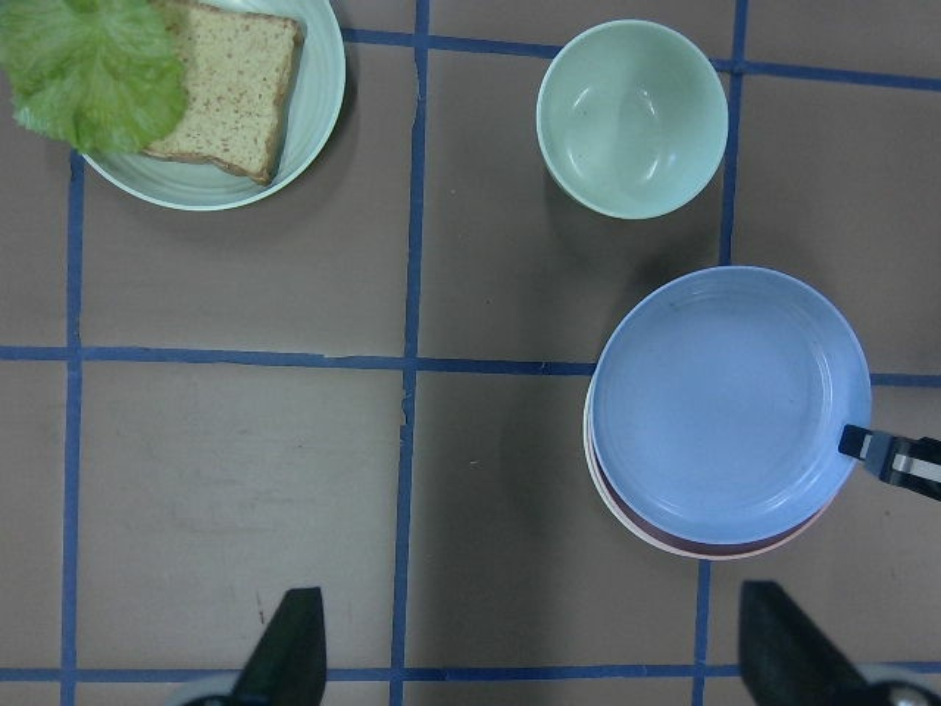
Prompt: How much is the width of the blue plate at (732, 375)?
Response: 0.204 metres.

